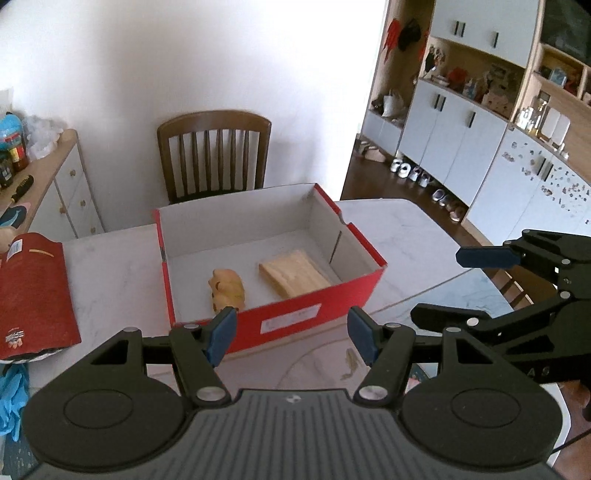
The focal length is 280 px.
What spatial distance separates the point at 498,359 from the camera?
0.06m

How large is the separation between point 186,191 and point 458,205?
2128 millimetres

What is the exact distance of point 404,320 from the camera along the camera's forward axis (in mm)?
419

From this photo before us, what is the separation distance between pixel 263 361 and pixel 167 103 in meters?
0.97

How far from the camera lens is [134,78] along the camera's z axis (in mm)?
739

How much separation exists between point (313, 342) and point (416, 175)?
248.8 centimetres

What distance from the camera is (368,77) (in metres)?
1.09

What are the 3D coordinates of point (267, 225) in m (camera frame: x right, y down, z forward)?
(-0.045, -0.038, 0.498)

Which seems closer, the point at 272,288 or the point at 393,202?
the point at 272,288

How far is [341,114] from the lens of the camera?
1.19 metres

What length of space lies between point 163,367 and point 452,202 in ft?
8.12

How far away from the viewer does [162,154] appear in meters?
0.94

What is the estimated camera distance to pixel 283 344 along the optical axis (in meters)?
0.37

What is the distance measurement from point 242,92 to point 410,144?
1952mm

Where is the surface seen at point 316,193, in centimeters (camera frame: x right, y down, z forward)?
(4.1, -9.3, 48.0)

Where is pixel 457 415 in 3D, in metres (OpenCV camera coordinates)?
(0.037, 0.038, 0.045)

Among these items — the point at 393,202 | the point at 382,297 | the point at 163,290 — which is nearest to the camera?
the point at 163,290

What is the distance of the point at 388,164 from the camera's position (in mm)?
2640

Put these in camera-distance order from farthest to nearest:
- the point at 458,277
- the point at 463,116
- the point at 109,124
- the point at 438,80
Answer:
the point at 438,80
the point at 463,116
the point at 109,124
the point at 458,277

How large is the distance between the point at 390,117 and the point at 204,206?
277.0 cm

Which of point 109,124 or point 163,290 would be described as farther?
point 109,124

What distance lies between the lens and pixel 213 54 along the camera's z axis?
2.635 feet

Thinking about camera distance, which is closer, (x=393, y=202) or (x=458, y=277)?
(x=458, y=277)
